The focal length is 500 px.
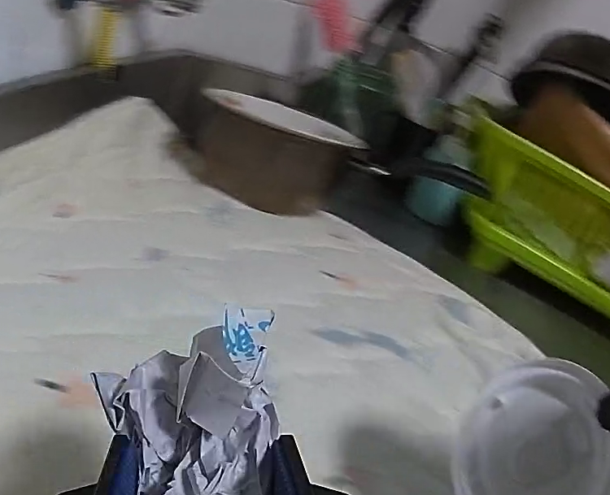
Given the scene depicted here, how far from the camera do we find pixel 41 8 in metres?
0.379

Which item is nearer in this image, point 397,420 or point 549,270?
point 397,420

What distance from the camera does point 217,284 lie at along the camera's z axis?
1.297 feet

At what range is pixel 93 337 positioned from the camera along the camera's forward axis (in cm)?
30.2

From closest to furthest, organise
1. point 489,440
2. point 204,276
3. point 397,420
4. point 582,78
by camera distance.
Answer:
point 489,440, point 397,420, point 204,276, point 582,78

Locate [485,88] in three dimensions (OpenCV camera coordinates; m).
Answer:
(0.319, -0.278, 0.799)

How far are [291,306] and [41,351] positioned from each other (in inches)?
7.82

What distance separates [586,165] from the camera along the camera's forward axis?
0.532 meters

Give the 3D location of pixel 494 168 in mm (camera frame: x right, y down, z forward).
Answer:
(229, -99, 571)

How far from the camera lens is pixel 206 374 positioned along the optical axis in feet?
0.368

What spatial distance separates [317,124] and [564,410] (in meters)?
0.481

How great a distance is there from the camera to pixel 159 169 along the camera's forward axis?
55.4 centimetres

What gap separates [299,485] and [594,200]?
574mm

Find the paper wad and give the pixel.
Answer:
(204, 489)

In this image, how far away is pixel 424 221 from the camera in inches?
27.26

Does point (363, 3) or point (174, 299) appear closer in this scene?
point (174, 299)

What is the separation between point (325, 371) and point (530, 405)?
0.525 ft

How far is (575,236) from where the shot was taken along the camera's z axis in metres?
0.564
